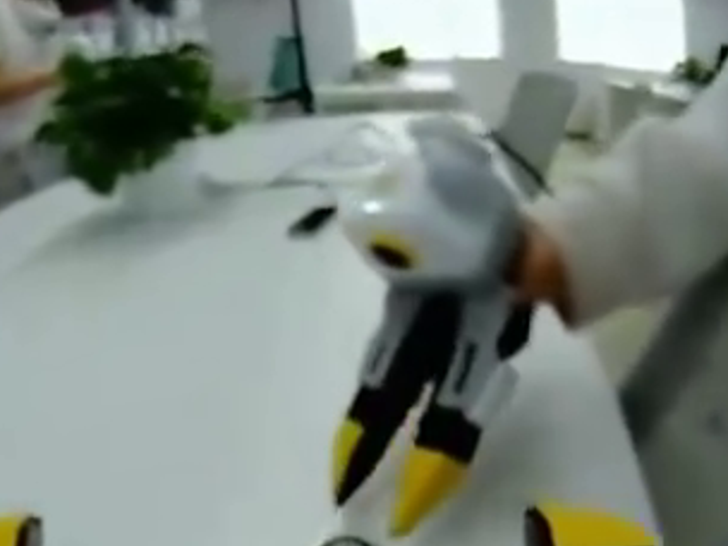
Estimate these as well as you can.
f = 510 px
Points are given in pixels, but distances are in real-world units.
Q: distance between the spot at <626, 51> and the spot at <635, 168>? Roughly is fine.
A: About 541 cm
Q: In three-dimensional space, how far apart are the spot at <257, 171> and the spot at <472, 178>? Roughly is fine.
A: About 92 cm
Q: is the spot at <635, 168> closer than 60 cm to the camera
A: Yes
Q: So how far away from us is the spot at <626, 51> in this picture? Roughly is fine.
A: About 446 cm
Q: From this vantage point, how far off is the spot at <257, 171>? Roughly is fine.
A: About 108 cm
